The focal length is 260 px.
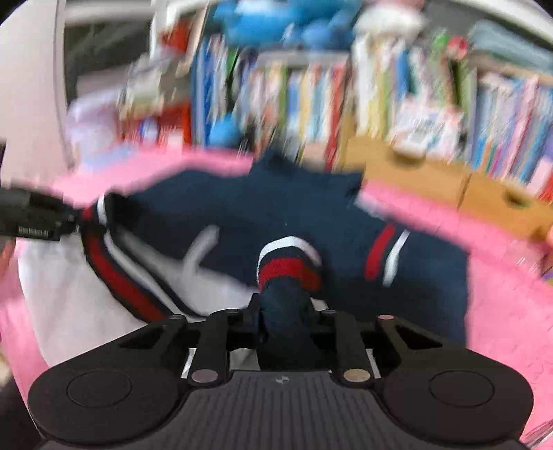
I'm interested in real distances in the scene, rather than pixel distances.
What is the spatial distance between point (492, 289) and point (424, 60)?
47.3cm

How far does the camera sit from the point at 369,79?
16.96 inches

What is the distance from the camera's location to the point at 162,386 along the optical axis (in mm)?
49

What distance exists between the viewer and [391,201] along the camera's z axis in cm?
44.7

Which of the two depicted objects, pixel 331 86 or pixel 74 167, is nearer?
pixel 331 86

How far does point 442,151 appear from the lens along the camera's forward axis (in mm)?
407

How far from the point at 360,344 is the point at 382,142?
0.491 m

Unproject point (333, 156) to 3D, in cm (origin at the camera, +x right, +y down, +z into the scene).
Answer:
(10.8, -17.1, 51.5)

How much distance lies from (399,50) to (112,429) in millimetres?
621

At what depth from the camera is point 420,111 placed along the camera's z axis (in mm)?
411

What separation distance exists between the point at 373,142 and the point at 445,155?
0.150 metres

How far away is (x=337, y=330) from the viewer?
0.266 ft

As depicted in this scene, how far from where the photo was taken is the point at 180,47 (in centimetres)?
68.2

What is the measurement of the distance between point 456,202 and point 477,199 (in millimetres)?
47

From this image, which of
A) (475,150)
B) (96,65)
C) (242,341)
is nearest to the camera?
(242,341)

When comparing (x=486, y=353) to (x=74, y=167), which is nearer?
(x=486, y=353)

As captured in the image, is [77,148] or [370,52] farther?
[77,148]

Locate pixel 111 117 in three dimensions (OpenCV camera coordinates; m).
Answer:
(-0.581, -0.413, 0.673)

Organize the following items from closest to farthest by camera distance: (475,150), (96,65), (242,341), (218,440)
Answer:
(218,440), (242,341), (475,150), (96,65)

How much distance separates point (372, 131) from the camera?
0.471m

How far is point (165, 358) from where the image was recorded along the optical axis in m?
0.063

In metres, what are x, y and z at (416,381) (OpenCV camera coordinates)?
(0.033, 0.034, 0.050)

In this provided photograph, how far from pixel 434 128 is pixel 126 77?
96.5cm
